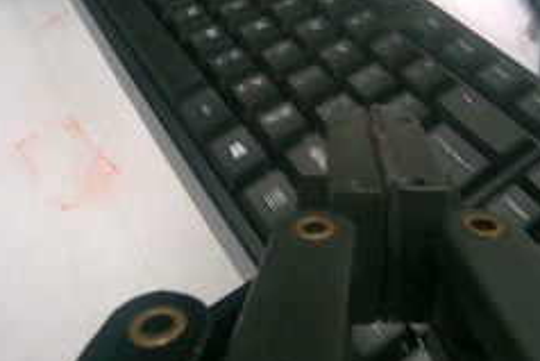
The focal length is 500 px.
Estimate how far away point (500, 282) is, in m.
0.060
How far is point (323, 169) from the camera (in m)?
0.164
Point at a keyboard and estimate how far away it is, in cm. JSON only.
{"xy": [268, 35], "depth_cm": 20.8}
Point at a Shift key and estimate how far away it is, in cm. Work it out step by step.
Position in the image: (473, 114)
Opposite edges: (445, 94), (516, 150)
Size in the image = √((516 − 445)² + (150 − 94)²) = 90 px
True size ≈ 3.2 cm
Distance = focal length × true size / size in the image = 500 × 3.2 / 90 = 17.8 cm
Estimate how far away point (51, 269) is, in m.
0.164
